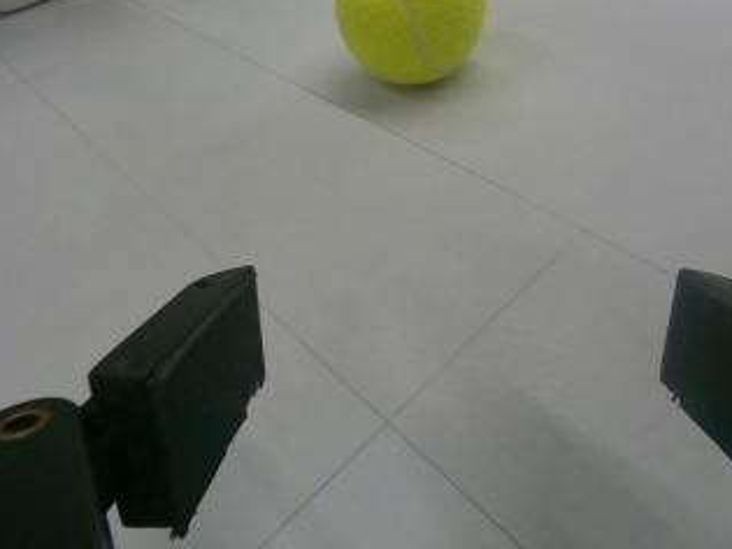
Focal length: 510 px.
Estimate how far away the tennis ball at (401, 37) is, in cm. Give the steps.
True span ≈ 5.6 cm
Opposite edges: (345, 37), (477, 37)
Span in pixels = 477 - 345 = 132 px
Distance = focal length * true span / span in pixels = 510 * 5.6 / 132 = 21.6 cm
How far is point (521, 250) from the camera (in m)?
0.170
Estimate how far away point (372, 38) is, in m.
0.207
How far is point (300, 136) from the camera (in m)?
0.226
